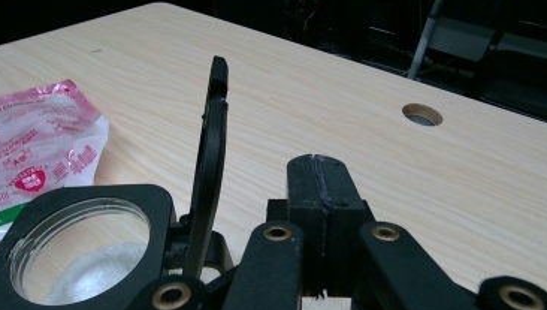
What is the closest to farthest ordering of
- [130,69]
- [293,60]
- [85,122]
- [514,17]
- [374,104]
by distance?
[85,122], [374,104], [130,69], [293,60], [514,17]

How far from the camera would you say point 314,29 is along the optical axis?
6.317 ft

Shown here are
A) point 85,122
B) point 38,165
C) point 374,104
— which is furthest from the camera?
point 374,104

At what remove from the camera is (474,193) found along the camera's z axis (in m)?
0.299

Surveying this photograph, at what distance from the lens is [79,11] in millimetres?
1086

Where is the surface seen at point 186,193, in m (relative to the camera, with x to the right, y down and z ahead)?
(-0.075, 0.034, 0.283)

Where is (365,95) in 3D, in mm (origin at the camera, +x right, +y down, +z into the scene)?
(121, -79, 425)

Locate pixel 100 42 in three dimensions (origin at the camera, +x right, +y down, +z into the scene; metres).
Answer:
(-0.260, -0.169, 0.501)

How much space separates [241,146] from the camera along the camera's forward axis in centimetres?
33.4

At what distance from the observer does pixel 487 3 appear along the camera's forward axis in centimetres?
140.8

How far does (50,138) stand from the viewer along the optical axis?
261 millimetres

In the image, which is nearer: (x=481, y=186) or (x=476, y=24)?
(x=481, y=186)

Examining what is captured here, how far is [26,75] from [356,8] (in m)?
1.666

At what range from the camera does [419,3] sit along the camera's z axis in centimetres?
160.7

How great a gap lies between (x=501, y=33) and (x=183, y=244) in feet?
3.293

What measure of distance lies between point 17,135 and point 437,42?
1.585 meters

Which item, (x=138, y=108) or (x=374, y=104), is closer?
(x=138, y=108)

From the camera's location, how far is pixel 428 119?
416 millimetres

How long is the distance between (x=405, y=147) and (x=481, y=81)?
0.748 m

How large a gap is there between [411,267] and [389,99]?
15.44 inches

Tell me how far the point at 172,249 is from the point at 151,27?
1.648 ft

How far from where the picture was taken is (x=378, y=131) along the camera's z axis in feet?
1.200

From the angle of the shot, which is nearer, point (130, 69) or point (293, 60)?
point (130, 69)
